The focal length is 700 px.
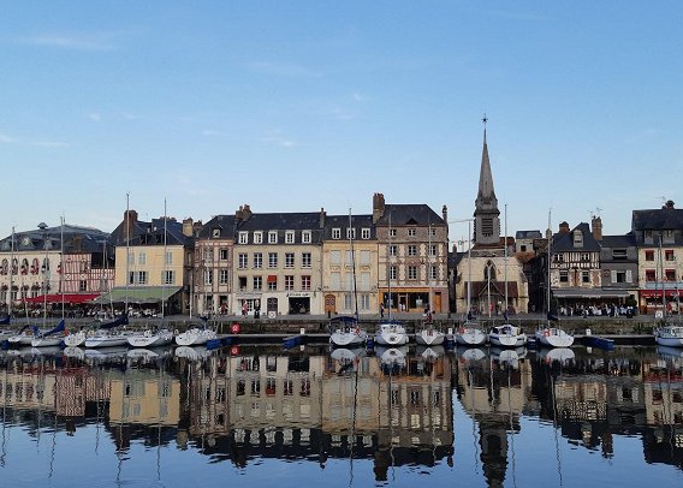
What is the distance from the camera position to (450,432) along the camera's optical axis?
22139 millimetres

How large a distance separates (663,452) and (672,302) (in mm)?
47375

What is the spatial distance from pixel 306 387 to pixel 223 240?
36613 mm

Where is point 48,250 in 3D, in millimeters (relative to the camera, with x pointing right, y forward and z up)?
(-30092, 73429, -673)

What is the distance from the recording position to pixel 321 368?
38983 millimetres

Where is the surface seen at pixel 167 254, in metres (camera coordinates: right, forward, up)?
(-16.56, 67.79, -0.97)

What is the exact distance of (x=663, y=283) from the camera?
57.7m

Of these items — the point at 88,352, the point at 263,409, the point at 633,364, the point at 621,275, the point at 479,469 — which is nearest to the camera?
the point at 479,469

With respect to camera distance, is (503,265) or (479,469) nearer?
(479,469)

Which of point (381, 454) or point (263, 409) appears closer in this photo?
point (381, 454)

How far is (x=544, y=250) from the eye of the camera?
2793 inches

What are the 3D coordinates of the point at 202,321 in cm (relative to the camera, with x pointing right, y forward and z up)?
(-1099, 5630, -614)

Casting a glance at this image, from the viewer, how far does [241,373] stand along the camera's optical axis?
3735cm

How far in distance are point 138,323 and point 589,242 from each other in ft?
133

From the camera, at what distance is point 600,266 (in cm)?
6382

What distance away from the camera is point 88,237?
76825 mm

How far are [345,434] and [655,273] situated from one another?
163 feet

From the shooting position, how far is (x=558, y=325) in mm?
54056

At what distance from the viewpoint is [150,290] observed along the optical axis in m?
67.2

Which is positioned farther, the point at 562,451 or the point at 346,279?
the point at 346,279

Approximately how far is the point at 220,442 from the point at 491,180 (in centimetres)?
5119

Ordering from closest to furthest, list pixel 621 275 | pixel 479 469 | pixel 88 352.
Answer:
pixel 479 469
pixel 88 352
pixel 621 275

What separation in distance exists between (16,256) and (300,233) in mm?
31330
